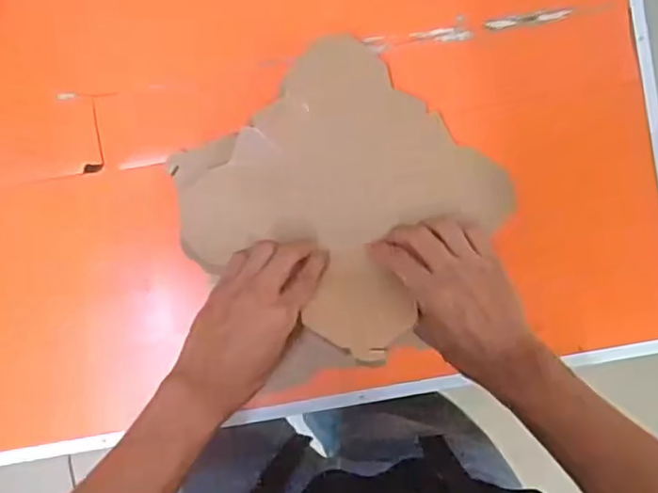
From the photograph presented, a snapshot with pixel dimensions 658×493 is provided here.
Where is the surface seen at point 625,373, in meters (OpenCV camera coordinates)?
(0.944, 0.406, 1.926)

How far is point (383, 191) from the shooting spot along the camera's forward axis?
56.5 cm

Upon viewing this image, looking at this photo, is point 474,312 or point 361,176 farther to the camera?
point 361,176

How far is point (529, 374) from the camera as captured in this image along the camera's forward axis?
0.467 meters

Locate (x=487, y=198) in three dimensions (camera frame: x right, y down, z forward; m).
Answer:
(0.146, -0.044, 0.561)

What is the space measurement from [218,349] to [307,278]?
0.095m

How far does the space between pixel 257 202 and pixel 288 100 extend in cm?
9.9

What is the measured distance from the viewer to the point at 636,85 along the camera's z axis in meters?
0.596

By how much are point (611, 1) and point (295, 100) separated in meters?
0.327

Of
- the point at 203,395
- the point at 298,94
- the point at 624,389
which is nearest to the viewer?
the point at 203,395

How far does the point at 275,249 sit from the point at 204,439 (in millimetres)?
159

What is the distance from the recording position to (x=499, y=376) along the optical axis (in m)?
0.479

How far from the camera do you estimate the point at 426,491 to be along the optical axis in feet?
1.515

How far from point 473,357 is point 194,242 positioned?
0.276 meters

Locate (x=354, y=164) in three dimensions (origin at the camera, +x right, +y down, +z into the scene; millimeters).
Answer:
(24, -77, 563)

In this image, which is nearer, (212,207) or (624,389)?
(212,207)

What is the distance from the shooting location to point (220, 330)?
48.1 cm

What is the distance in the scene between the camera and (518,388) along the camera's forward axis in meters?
0.470

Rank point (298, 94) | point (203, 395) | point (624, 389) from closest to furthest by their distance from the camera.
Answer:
point (203, 395), point (298, 94), point (624, 389)

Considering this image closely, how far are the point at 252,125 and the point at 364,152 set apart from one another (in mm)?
107

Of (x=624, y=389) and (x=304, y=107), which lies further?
(x=624, y=389)

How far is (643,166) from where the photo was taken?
0.601 m

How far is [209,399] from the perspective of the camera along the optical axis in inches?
18.24
